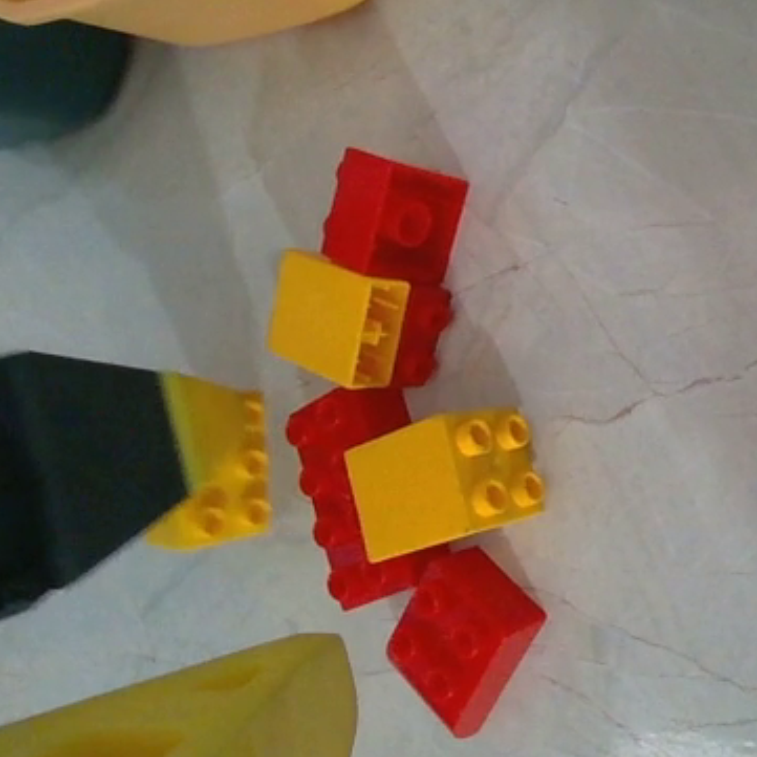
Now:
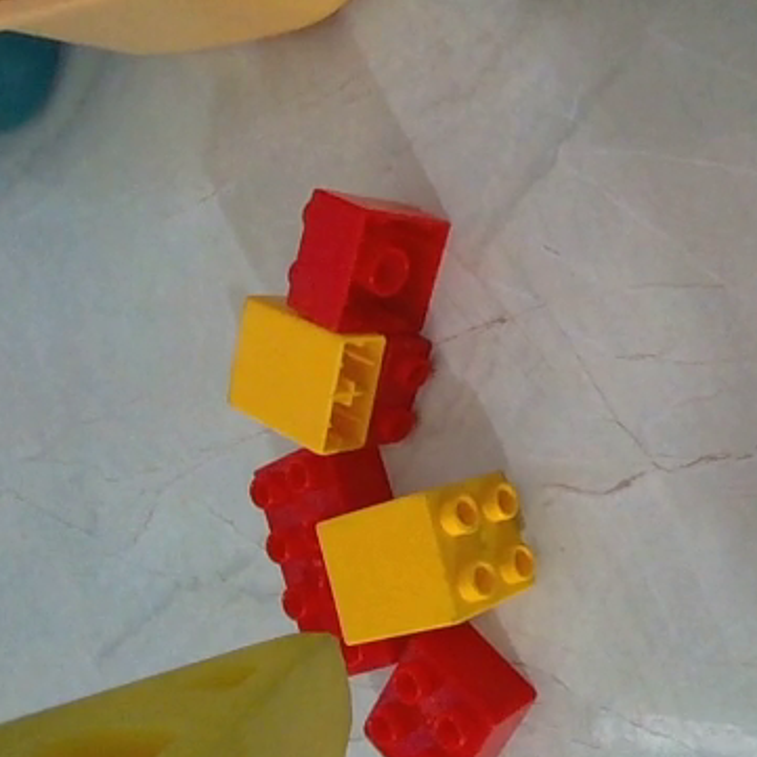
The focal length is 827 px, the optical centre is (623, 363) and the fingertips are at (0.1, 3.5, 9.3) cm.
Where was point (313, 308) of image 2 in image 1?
[343, 254]
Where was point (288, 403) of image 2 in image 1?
[319, 343]
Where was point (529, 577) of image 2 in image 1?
[539, 502]
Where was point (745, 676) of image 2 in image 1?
[737, 584]
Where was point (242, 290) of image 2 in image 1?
[280, 250]
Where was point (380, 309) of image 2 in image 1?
[405, 258]
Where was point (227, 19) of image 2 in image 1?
[272, 3]
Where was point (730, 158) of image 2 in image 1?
[719, 107]
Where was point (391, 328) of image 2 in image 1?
[414, 277]
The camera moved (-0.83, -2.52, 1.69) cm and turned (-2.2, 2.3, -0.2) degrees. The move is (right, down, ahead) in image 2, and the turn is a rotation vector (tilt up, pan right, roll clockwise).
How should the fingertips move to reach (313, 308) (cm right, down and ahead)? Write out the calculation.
In image 1: (343, 254)
Lens distortion: small
Corrected for the turn = (343, 254) rotated by (2.2, -2.3, 0.2) degrees = (304, 219)
Disparity in y = 219 − 308 = -89 px
Pixels from centre = 219 − 363 = -144 px
Depth = (focal length × move down − pixels from centre × move ahead) / disparity = (827 × (-2.52) − (-144) × 1.69) / (-89) = (-2084.04 − (-243.36)) / (-89) = -1840.68 / (-89) = 20.7 cm
Right of the camera = (x − centre x) × depth / focal length = (313 − 623) × 20.7 / 827 = -7.8 cm
Down from the camera = (y − centre y) × depth / focal length = (308 − 363) × 20.7 / 827 = -1.4 cm
Offset = (right, down, depth) − fingertips = (-7.8, -1.4, 20.7) − (0.1, 3.5, 9.3) = (-7.9, -4.9, 11.4) cm
Between the fingers? no
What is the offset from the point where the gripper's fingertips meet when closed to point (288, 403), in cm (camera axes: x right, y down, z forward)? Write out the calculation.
In image 1: (319, 343)
Lens distortion: small
Corrected for the turn = (319, 343) rotated by (2.2, -2.3, 0.2) degrees = (280, 309)
Disparity in y = 309 − 403 = -94 px
Pixels from centre = 309 − 363 = -54 px
Depth = (focal length × move down − pixels from centre × move ahead) / disparity = (827 × (-2.52) − (-54) × 1.69) / (-94) = (-2084.04 − (-91.26)) / (-94) = -1992.78 / (-94) = 21.2 cm
Right of the camera = (x − centre x) × depth / focal length = (288 − 623) × 21.2 / 827 = -8.6 cm
Down from the camera = (y − centre y) × depth / focal length = (403 − 363) × 21.2 / 827 = 1.0 cm
Offset = (right, down, depth) − fingertips = (-8.6, 1.0, 21.2) − (0.1, 3.5, 9.3) = (-8.7, -2.5, 11.9) cm
Between the fingers? no
